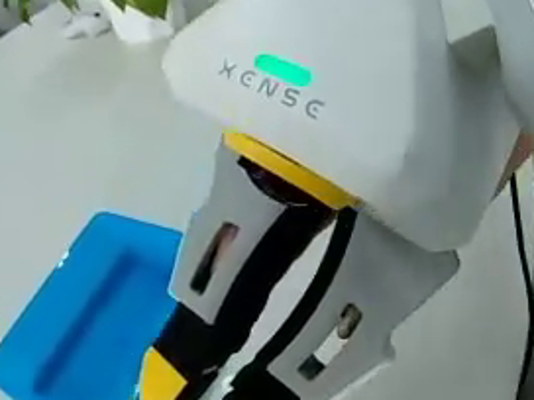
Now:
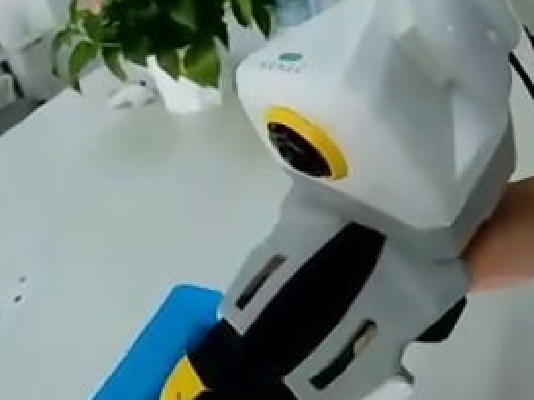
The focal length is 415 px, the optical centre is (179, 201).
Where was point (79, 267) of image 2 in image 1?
[17, 196]
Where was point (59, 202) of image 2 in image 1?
[6, 133]
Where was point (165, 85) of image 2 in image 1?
[115, 15]
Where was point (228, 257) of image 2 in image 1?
[158, 187]
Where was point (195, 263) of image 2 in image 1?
[125, 193]
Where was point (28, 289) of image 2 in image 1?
out of view
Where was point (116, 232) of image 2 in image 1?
[55, 161]
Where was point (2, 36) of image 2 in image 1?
out of view
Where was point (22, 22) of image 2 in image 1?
out of view
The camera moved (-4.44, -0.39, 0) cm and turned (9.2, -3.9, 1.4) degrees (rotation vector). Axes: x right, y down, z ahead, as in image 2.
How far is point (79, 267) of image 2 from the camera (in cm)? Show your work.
Same point in image 1: (17, 196)
Lens distortion: too large to triangulate
Depth ≈ 50.5 cm
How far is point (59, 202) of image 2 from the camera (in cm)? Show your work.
Same point in image 1: (6, 133)
Lens distortion: too large to triangulate
Depth ≈ 64.5 cm
